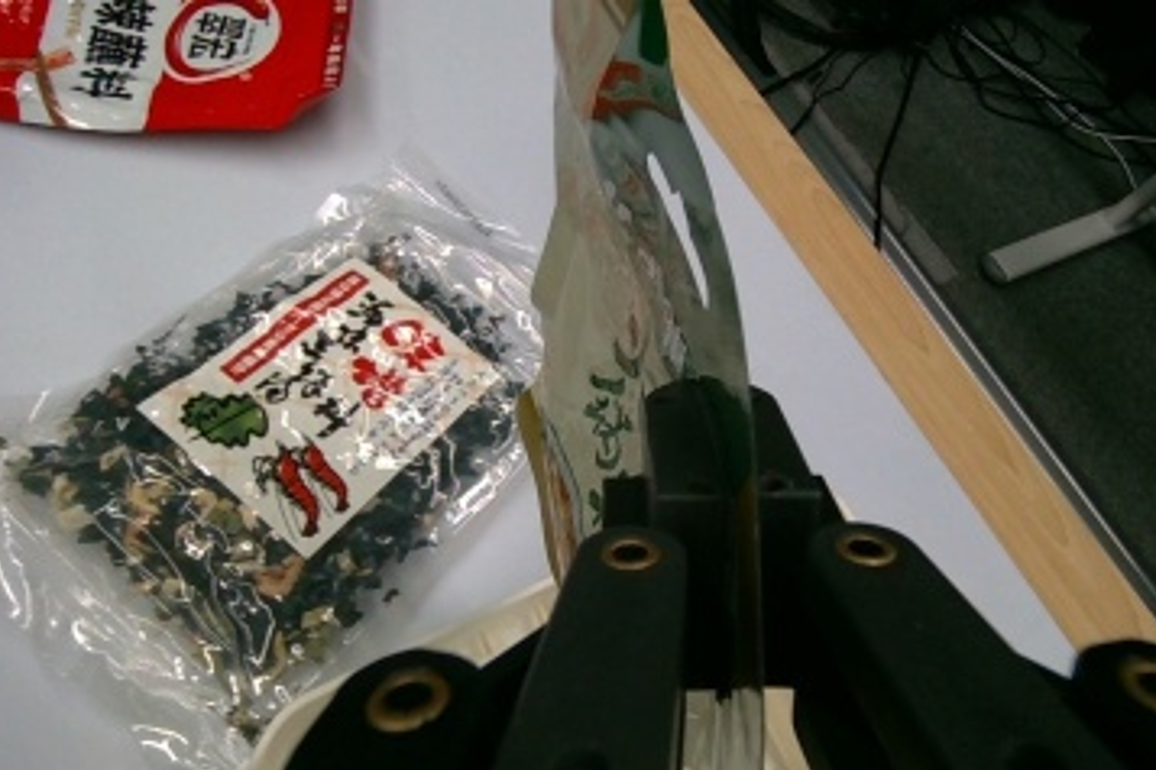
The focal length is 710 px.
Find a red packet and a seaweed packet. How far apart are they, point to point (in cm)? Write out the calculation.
Red packet: pixel (111, 66), depth ≈ 38.8 cm
Seaweed packet: pixel (218, 490), depth ≈ 29.2 cm
Gap across the image ≈ 25.1 cm
Depth gap = 38.8 - 29.2 = 9.6 cm
Distance = √(gap across the image² + depth gap²) = √(25.1² + 9.6²) = 26.9 cm
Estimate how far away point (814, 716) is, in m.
0.07
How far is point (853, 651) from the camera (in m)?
0.06
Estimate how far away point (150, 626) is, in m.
0.27
